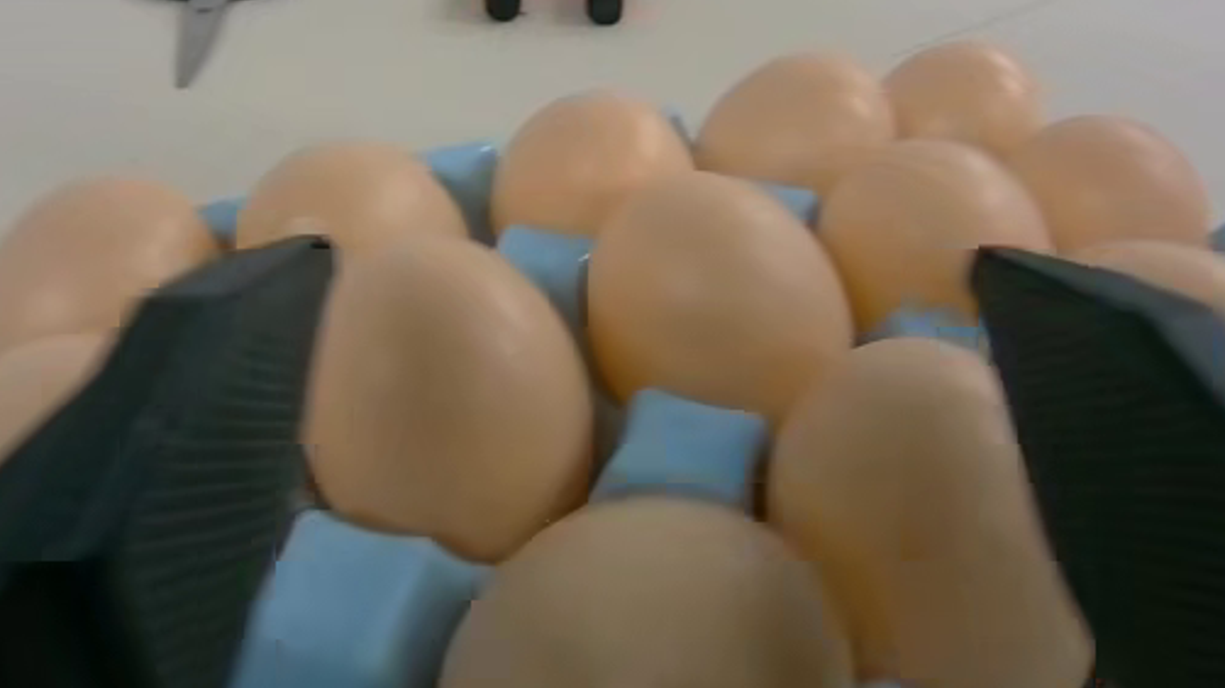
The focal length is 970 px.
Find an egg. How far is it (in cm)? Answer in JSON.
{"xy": [650, 650], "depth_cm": 9.5}
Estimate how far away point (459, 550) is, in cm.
12.4
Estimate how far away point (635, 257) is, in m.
0.149
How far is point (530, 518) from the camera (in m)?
0.128
